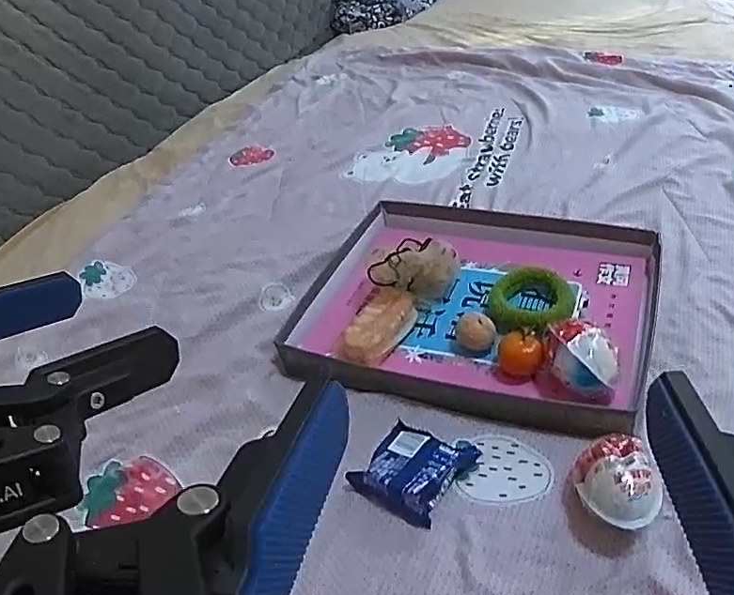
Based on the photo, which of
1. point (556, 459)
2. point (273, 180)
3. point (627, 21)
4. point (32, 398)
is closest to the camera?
point (32, 398)

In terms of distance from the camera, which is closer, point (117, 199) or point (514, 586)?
point (514, 586)

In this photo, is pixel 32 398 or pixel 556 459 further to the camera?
pixel 556 459

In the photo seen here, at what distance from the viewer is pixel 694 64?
0.865 metres

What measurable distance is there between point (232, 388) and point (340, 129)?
19.43 inches

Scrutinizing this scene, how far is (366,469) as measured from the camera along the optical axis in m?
0.407

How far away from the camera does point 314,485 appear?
0.108 meters

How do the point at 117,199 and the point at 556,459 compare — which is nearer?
the point at 556,459

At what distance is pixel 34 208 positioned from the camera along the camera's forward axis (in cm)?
80.5

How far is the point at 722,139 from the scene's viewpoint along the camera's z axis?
2.098ft

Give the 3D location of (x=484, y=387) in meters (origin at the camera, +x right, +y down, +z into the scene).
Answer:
(0.091, 0.072, 0.448)

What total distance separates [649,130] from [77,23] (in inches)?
36.61

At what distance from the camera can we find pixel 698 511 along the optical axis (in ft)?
0.270

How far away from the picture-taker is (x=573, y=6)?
1.288 metres

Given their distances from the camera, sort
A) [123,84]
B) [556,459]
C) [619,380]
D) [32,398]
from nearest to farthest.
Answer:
[32,398] → [556,459] → [619,380] → [123,84]

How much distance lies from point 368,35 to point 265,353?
1.049 m

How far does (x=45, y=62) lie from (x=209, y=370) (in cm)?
63.9

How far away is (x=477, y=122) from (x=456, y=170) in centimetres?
13.5

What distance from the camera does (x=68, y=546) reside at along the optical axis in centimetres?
7.9

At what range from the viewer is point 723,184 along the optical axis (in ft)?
1.876

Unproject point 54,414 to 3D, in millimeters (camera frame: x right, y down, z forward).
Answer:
(-85, 32, 136)

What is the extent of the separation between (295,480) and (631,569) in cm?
29.5

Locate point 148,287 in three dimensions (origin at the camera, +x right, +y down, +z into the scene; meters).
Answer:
(-0.251, -0.006, 0.629)
